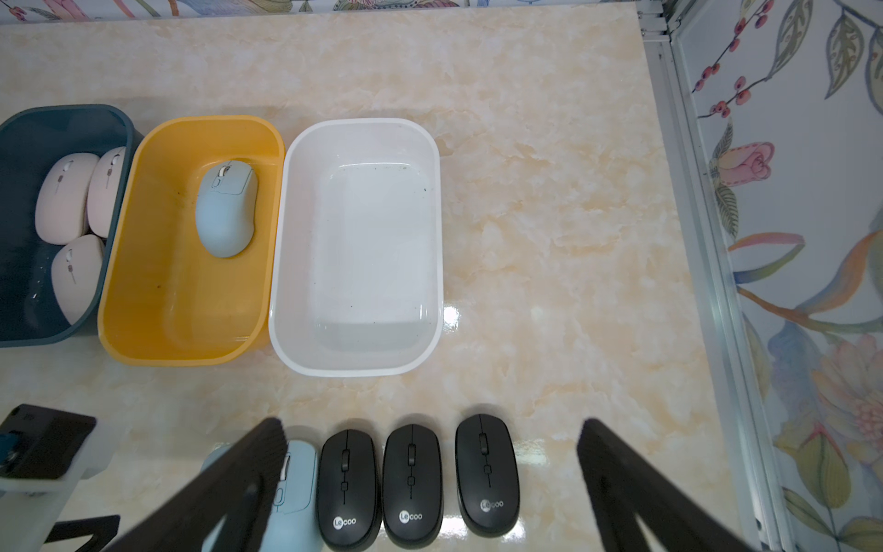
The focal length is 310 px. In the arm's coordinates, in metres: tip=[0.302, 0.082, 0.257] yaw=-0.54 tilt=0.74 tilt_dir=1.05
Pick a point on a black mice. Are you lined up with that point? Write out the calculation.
Black mice: at (489, 493)
Going straight down, the gripper lands at: (438, 382)
Error right in the image ≈ 0.047 m
Error up in the image ≈ -0.087 m
Image right, in the arm's axes = (cos(yaw), sin(yaw)) = (cos(-0.54), sin(-0.54)) = (0.858, -0.514)
Image up, in the arm's axes = (-sin(yaw), cos(yaw)) = (0.514, 0.858)
Move = error right × image right + error up × image up = 0.047 × (0.858, -0.514) + (-0.087) × (0.514, 0.858) = (-0.004, -0.099) m
Target = tip + move = (0.302, 0.082) + (-0.004, -0.099) = (0.298, -0.017) m
Length of the move = √((-0.004)² + (-0.099)²) = 0.099 m
Lined up (within 0.02 m)? 0.099 ≥ 0.02, so no
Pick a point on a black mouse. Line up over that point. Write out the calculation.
Black mouse: at (412, 453)
Going straight down, the gripper lands at: (438, 382)
Error right in the image ≈ -0.024 m
Error up in the image ≈ -0.059 m
Image right, in the arm's axes = (cos(yaw), sin(yaw)) = (cos(-0.54), sin(-0.54)) = (0.858, -0.514)
Image up, in the arm's axes = (-sin(yaw), cos(yaw)) = (0.514, 0.858)
Move = error right × image right + error up × image up = -0.024 × (0.858, -0.514) + (-0.059) × (0.514, 0.858) = (-0.051, -0.038) m
Target = tip + move = (0.302, 0.082) + (-0.051, -0.038) = (0.251, 0.044) m
Length of the move = √((-0.051)² + (-0.038)²) = 0.064 m
Lined up before moving (within 0.02 m)? 0.064 ≥ 0.02, so no
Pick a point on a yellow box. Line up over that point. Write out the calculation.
Yellow box: at (185, 303)
Going straight down, the gripper lands at: (438, 382)
Error right in the image ≈ -0.292 m
Error up in the image ≈ 0.078 m
Image right, in the arm's axes = (cos(yaw), sin(yaw)) = (cos(-0.54), sin(-0.54)) = (0.858, -0.514)
Image up, in the arm's axes = (-sin(yaw), cos(yaw)) = (0.514, 0.858)
Move = error right × image right + error up × image up = -0.292 × (0.858, -0.514) + 0.078 × (0.514, 0.858) = (-0.210, 0.217) m
Target = tip + move = (0.302, 0.082) + (-0.210, 0.217) = (0.092, 0.299) m
Length of the move = √((-0.210)² + 0.217²) = 0.302 m
Lined up before moving (within 0.02 m)? 0.302 ≥ 0.02, so no
